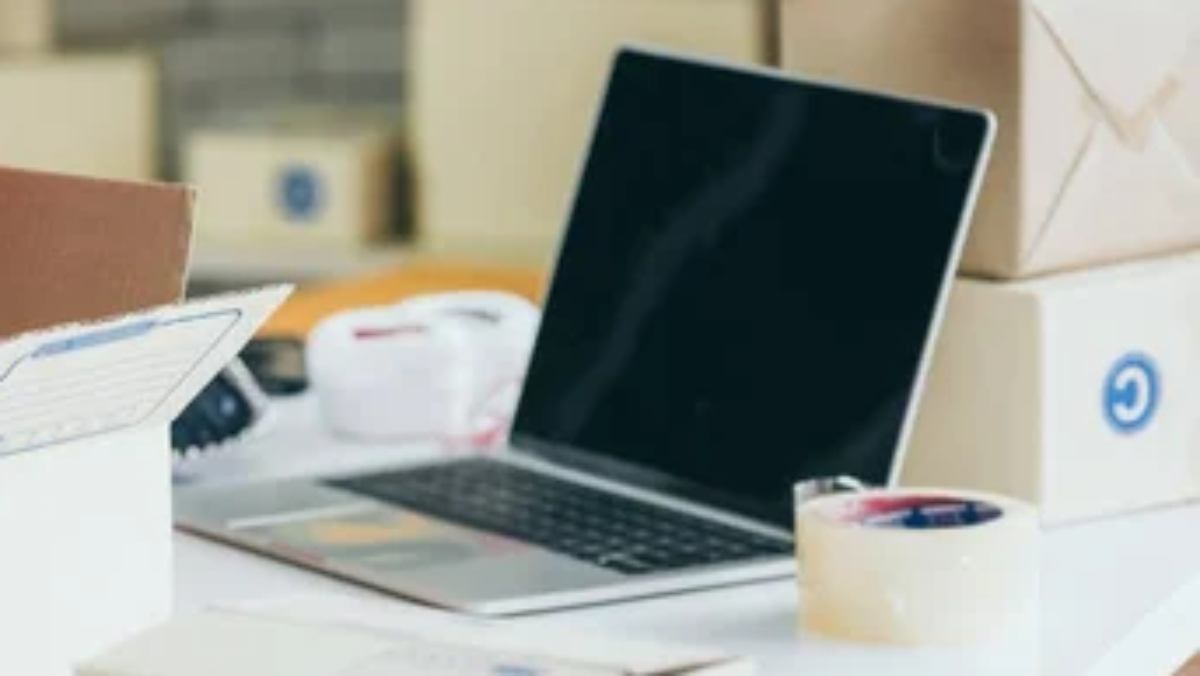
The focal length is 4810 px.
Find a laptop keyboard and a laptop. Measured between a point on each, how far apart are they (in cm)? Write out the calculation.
Laptop keyboard: pixel (565, 516), depth ≈ 234.6 cm
Laptop: pixel (673, 352), depth ≈ 241.8 cm
Gap across the image ≈ 10.1 cm
Depth gap = 241.8 − 234.6 = 7.2 cm
Distance = √(gap across the image² + depth gap²) = √(10.1² + 7.2²) = 12.4 cm
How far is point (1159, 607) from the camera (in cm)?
216.1
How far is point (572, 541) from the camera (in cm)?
229.6
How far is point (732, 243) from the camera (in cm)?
239.1
